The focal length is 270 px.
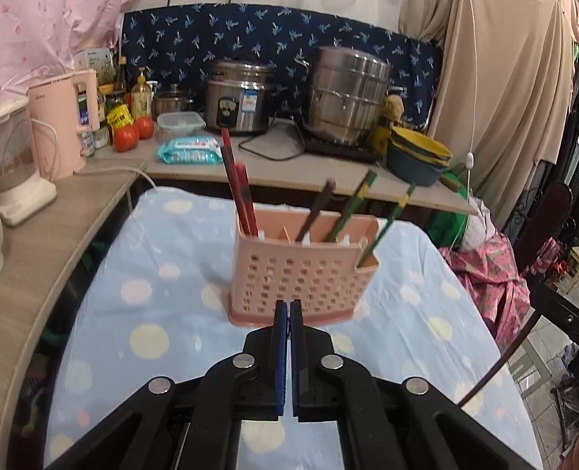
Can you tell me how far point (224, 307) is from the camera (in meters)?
0.36

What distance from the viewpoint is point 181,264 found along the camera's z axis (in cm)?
40.3

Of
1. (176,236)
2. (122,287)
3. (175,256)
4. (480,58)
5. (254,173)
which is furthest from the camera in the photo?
(480,58)

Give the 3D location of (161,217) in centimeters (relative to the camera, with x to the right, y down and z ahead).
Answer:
(-24.9, -3.5, 49.0)

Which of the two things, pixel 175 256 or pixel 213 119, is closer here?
pixel 175 256

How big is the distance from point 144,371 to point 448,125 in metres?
1.37

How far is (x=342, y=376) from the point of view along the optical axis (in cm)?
7.2

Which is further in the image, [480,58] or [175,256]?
[480,58]

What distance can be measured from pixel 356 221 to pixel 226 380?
31.2 cm

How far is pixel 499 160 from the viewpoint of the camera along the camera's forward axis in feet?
3.48

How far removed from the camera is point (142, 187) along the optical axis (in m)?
0.60

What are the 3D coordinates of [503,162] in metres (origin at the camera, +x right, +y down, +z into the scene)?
(1.094, -0.374, 1.039)

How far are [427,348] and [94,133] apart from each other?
992mm

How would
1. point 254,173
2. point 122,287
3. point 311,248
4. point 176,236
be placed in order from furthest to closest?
point 254,173
point 176,236
point 122,287
point 311,248

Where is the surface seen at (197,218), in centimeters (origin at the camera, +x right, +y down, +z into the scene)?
(-17.8, -3.2, 51.0)

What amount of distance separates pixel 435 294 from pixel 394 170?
53.0 centimetres

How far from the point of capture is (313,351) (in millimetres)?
90

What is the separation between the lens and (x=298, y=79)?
103.8 cm

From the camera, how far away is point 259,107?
856 millimetres

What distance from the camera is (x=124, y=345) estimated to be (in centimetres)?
27.7

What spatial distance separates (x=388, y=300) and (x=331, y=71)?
2.247 ft

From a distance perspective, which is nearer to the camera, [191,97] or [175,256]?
[175,256]

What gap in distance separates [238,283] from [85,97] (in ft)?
1.82
